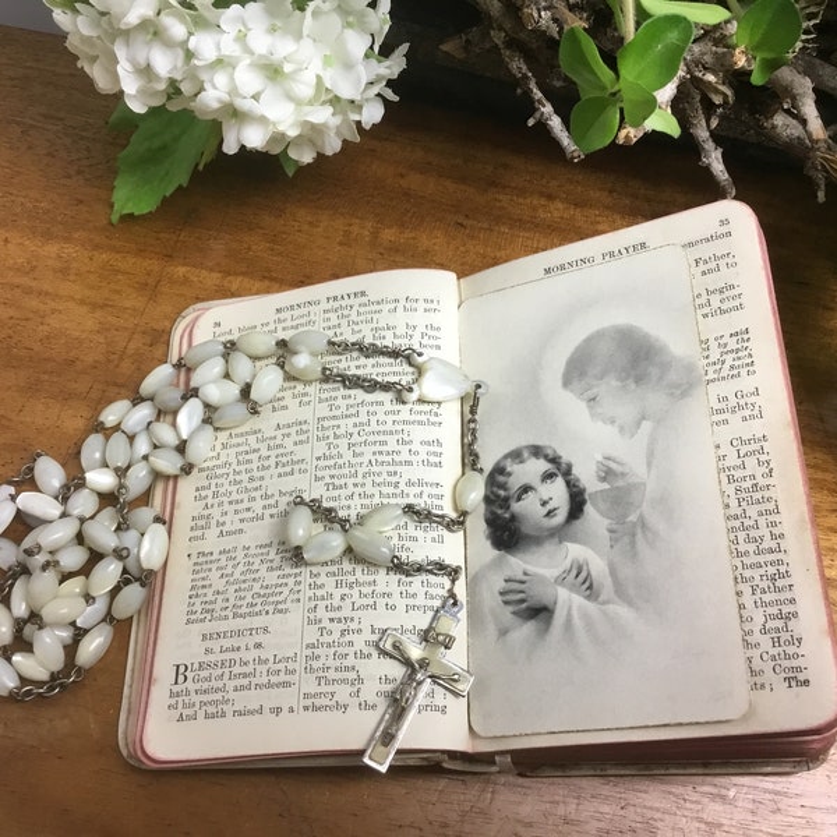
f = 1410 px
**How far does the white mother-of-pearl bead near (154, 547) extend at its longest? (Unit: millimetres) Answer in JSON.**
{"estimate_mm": 10}

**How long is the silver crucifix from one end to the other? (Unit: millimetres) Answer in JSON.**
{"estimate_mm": 38}

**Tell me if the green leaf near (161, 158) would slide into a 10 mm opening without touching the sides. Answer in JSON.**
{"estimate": false}

